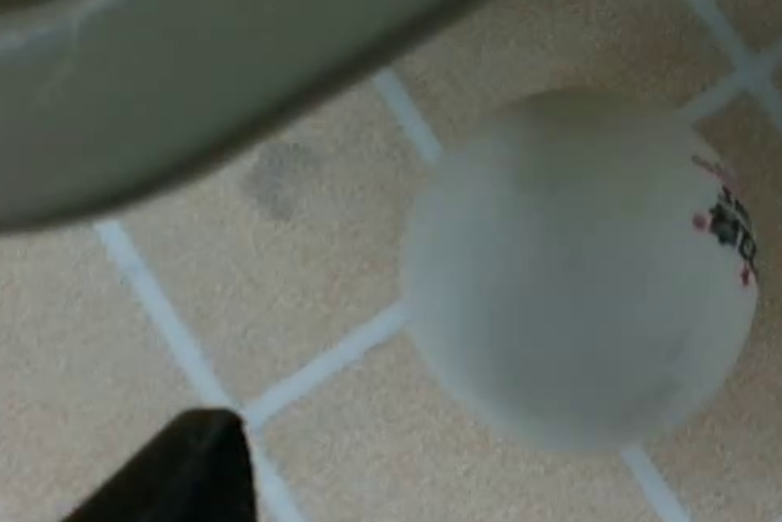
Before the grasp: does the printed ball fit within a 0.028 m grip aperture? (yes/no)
No.
